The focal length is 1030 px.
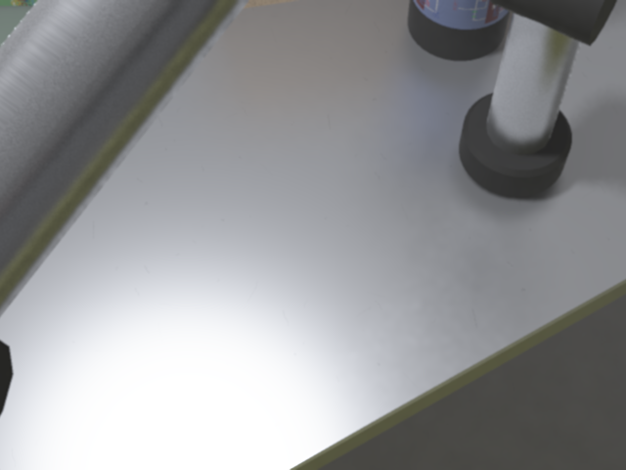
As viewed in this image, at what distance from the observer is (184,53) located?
32.0 cm

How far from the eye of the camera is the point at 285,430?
718 millimetres

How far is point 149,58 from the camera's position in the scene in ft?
1.02

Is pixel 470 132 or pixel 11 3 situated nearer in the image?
pixel 470 132

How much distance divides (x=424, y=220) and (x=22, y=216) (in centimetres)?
53.2

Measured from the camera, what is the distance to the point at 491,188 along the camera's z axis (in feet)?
2.68

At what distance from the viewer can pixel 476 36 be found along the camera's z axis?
871 mm

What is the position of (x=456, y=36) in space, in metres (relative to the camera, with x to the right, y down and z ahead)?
(0.121, -0.167, 0.871)

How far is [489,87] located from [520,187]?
0.383 feet

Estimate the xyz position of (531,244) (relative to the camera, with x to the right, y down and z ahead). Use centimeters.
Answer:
(17.0, 0.7, 79.9)

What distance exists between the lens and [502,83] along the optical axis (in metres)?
0.76

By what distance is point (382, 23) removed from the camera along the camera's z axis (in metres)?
0.92

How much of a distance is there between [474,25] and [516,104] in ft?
0.44

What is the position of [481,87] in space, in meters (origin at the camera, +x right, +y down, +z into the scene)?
(0.144, -0.126, 0.881)

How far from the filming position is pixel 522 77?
2.392 feet

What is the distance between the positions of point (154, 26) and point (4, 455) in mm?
479

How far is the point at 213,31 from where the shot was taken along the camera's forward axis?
326mm

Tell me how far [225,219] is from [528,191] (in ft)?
0.79

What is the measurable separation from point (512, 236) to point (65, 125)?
0.55 metres
